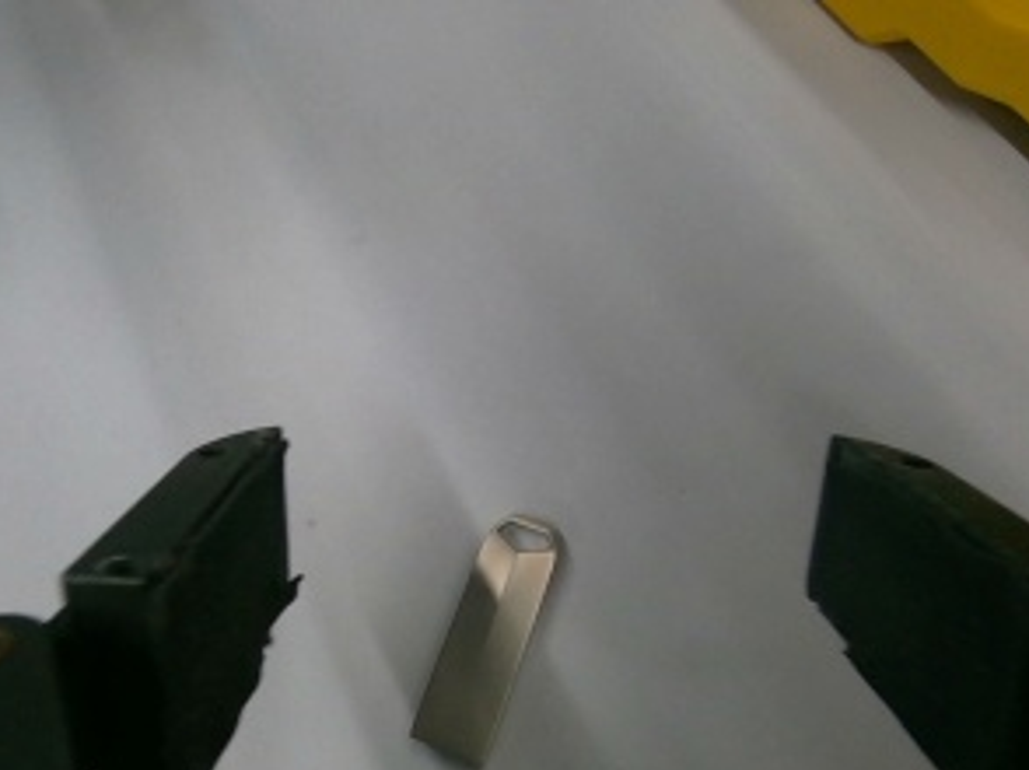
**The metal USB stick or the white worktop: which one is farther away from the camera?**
The white worktop

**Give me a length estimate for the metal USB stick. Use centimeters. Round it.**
4 cm

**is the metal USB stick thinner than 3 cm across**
Yes

